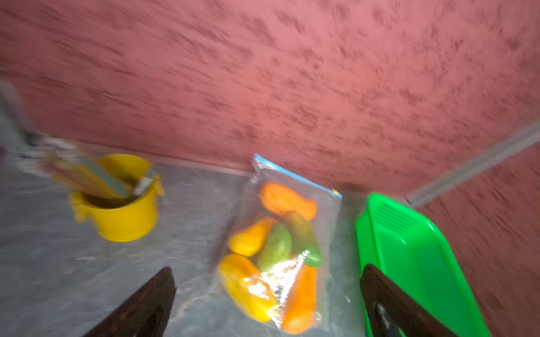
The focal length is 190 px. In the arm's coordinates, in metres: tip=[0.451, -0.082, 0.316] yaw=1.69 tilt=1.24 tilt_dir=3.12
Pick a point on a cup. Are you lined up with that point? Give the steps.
Cup: at (125, 210)
Spot straight below the gripper: (197, 328)
Offset right in the image ≈ -0.138 m
Offset up in the image ≈ 0.113 m
Image right, in the arm's axes = (cos(yaw), sin(yaw)) = (cos(1.69), sin(1.69)) = (-0.119, 0.993)
Image up, in the arm's axes = (-sin(yaw), cos(yaw)) = (-0.993, -0.119)
Move = offset right × image right + offset up × image up = -0.138 × (-0.119, 0.993) + 0.113 × (-0.993, -0.119) = (-0.096, -0.150) m
Goal = tip + move = (0.451, -0.082) + (-0.096, -0.150) = (0.355, -0.232) m
Distance to move = √((-0.096)² + (-0.150)²) = 0.178 m
Lined up (within 0.02 m)? 0.178 ≥ 0.02, so no
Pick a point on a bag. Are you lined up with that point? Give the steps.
Bag: at (292, 233)
Spot straight below the gripper: (197, 328)
Offset right in the image ≈ 0.146 m
Offset up in the image ≈ 0.142 m
Image right, in the arm's axes = (cos(yaw), sin(yaw)) = (cos(1.69), sin(1.69)) = (-0.119, 0.993)
Image up, in the arm's axes = (-sin(yaw), cos(yaw)) = (-0.993, -0.119)
Move = offset right × image right + offset up × image up = 0.146 × (-0.119, 0.993) + 0.142 × (-0.993, -0.119) = (-0.158, 0.128) m
Goal = tip + move = (0.451, -0.082) + (-0.158, 0.128) = (0.293, 0.046) m
Distance to move = √((-0.158)² + 0.128²) = 0.203 m
Lined up (within 0.02 m)? 0.203 ≥ 0.02, so no
